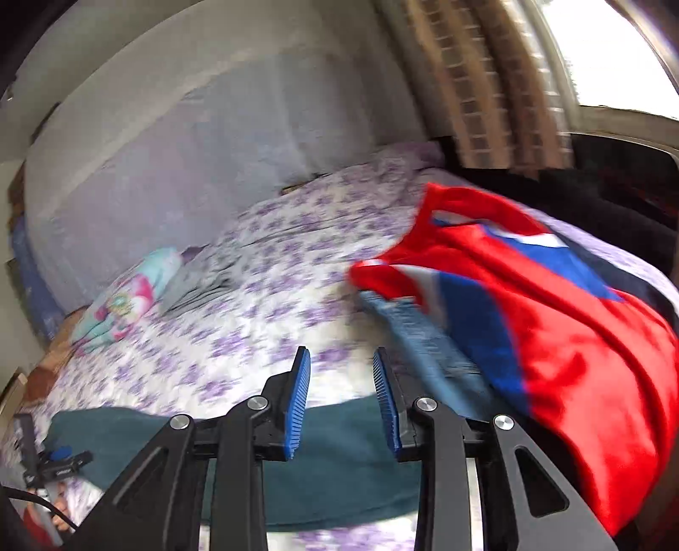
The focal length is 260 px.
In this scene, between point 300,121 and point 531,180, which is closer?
point 531,180

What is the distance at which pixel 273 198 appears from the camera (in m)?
0.820

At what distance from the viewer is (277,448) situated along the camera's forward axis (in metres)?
0.063

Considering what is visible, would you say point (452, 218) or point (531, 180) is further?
point (531, 180)

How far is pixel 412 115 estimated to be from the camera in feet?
2.434

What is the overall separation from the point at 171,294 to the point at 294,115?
65.6 centimetres

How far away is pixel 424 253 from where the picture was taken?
0.315 m

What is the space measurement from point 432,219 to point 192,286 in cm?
54.8

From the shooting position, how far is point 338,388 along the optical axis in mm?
238

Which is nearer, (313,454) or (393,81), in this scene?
(313,454)

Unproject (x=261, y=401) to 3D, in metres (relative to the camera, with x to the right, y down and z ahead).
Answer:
(-0.026, 0.036, 0.077)

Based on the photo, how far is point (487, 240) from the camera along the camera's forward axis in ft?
0.863

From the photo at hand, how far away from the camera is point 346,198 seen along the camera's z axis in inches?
29.30

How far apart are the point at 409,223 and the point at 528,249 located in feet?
1.121

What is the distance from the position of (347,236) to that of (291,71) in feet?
2.080

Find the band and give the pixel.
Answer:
(340, 457)

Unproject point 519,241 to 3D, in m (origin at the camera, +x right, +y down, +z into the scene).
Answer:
(0.198, -0.053, 0.239)

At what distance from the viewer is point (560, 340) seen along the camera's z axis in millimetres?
128
